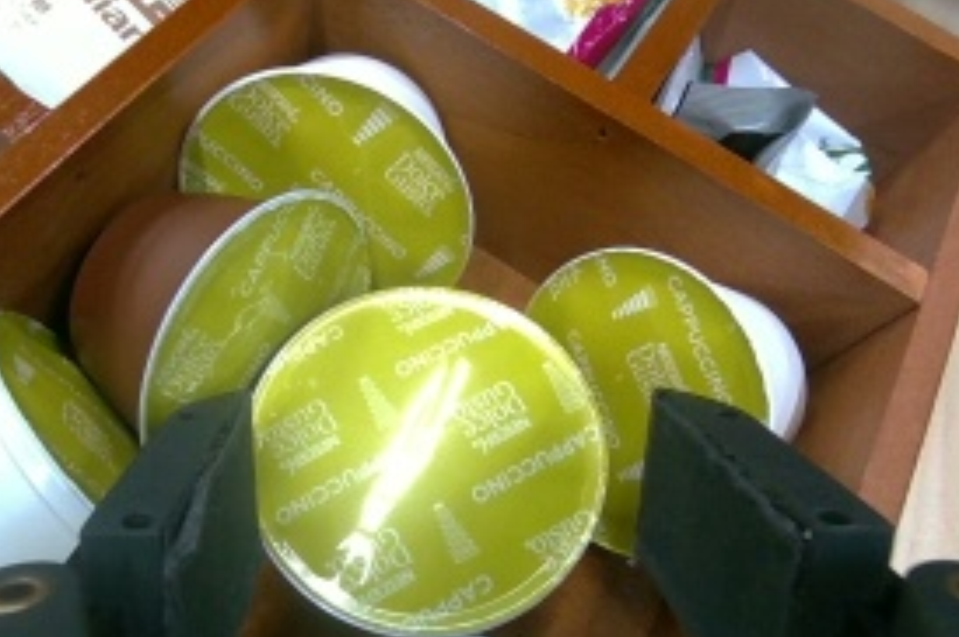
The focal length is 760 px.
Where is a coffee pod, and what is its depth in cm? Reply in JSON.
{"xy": [211, 271], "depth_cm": 10.2}
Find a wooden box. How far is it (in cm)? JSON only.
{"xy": [593, 176], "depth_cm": 13.8}
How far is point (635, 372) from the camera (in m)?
0.127
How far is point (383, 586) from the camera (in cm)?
8.7
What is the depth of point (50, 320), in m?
0.122
